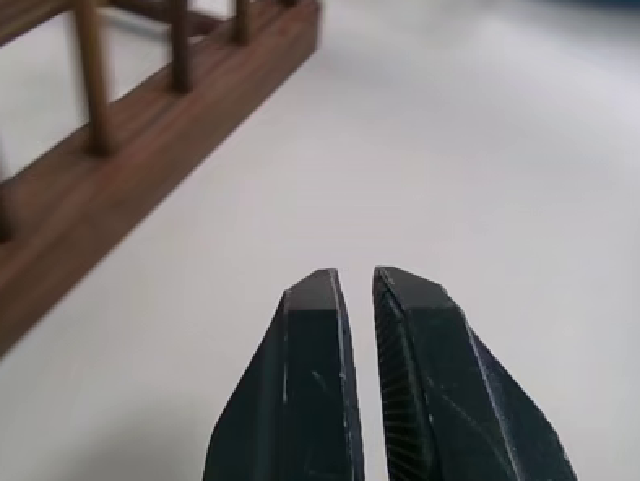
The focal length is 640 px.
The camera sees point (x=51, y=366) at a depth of 14 cm.
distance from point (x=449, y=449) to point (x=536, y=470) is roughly 1 cm
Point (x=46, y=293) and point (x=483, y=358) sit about 11 cm from each other.
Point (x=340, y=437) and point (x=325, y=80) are 20 cm apart.
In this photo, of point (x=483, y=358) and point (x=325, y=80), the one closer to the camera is point (x=483, y=358).
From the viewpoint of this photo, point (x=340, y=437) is 6 cm away.
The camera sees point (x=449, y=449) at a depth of 6 cm.
